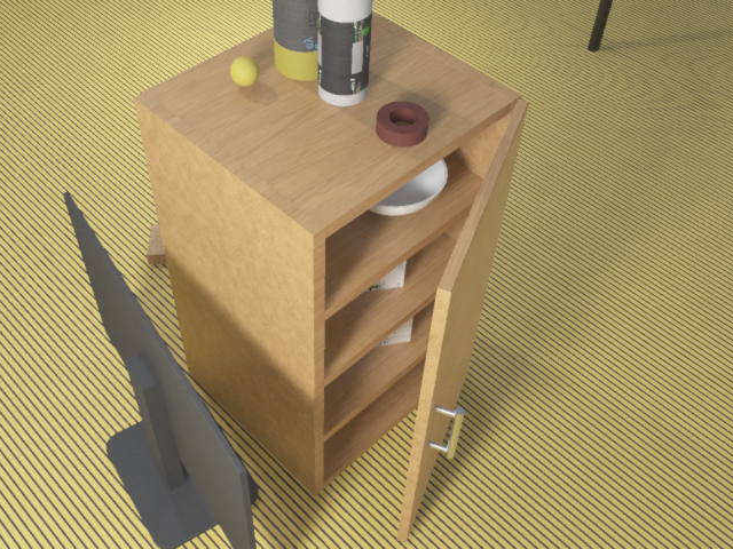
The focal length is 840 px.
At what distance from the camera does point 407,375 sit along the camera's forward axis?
1408 millimetres

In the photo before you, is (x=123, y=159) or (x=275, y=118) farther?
(x=123, y=159)

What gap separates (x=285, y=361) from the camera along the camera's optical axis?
3.540ft

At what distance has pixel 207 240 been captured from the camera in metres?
1.054

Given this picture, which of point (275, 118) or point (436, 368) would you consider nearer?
point (436, 368)

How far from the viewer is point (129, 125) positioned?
6.032ft

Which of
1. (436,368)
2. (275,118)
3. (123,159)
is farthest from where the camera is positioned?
(123,159)

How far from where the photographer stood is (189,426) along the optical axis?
3.347ft

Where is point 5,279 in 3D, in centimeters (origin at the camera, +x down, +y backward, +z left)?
(1.0, -153.1, 66.5)

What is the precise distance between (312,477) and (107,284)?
1.341ft

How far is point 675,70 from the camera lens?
205.1cm

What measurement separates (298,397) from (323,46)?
45.2 cm

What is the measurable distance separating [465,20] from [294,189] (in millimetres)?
1427

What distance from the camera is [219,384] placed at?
1.326 metres

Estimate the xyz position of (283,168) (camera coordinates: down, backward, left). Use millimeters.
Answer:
(-115, -917, 90)

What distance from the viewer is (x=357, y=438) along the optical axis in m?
1.324

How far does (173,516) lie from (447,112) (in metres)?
0.705

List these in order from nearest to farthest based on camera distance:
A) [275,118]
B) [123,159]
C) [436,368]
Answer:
[436,368]
[275,118]
[123,159]

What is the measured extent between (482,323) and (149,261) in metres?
0.624

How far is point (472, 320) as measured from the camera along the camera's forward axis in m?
1.186

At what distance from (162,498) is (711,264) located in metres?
1.090

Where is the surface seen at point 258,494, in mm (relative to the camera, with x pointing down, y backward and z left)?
(332, -1268, 163)
